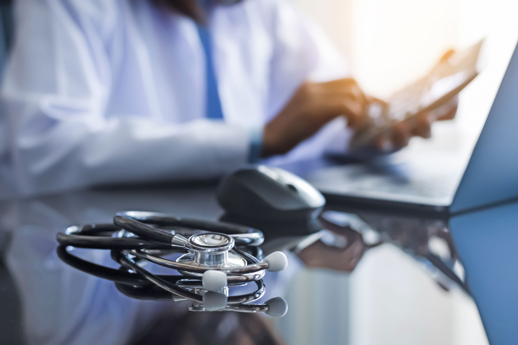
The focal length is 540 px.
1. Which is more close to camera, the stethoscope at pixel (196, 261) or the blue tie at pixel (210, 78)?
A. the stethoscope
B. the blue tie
A.
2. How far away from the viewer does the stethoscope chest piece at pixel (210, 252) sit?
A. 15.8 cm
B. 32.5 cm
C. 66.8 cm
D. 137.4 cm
B.
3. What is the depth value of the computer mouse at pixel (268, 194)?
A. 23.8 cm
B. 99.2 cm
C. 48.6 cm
C.
